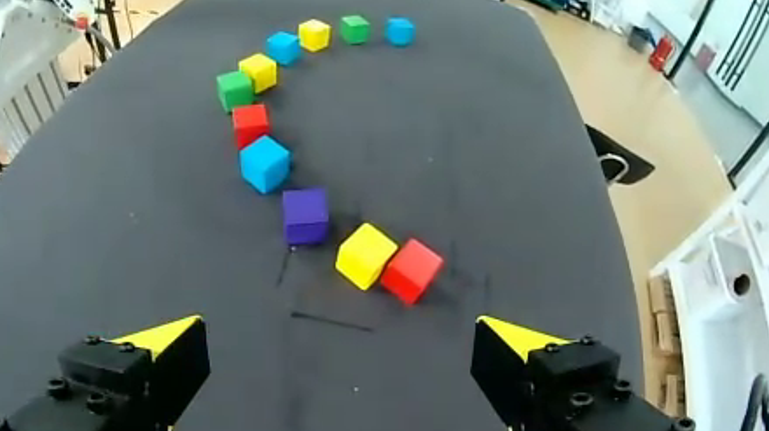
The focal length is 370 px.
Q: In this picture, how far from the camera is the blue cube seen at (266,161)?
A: 28.8 cm
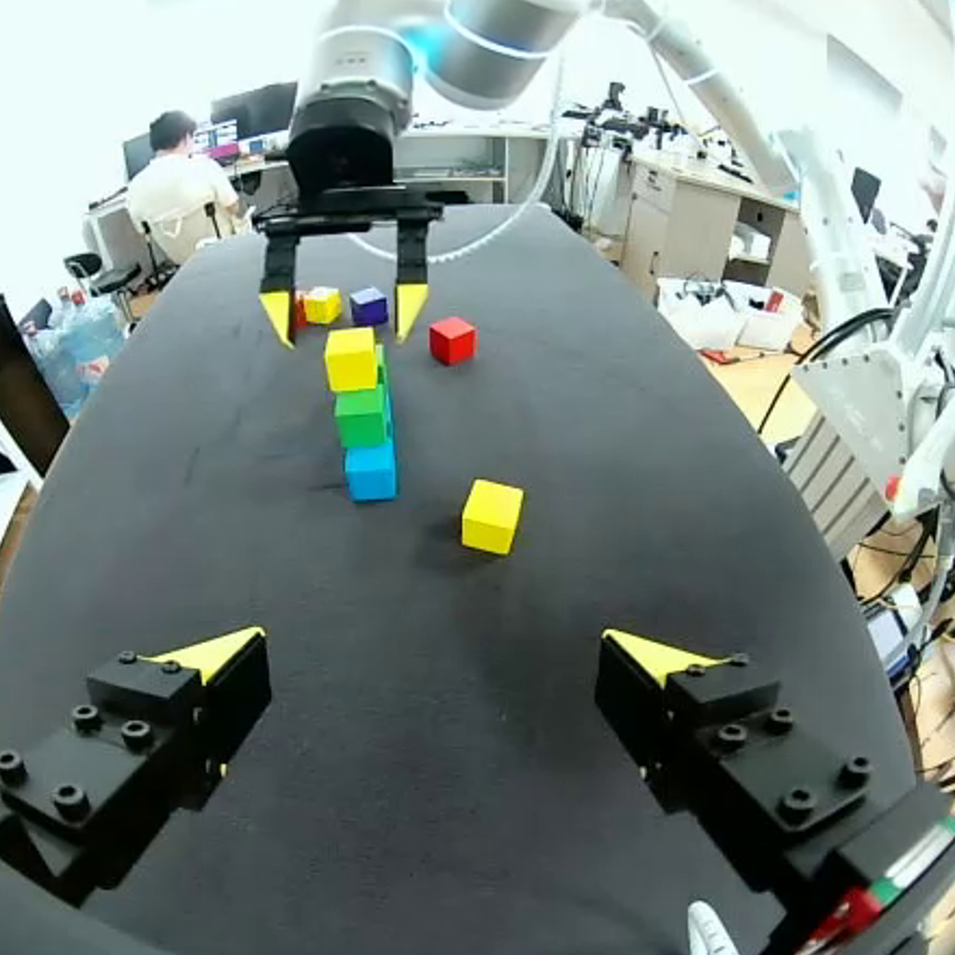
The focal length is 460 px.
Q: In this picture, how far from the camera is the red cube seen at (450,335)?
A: 39.7 cm
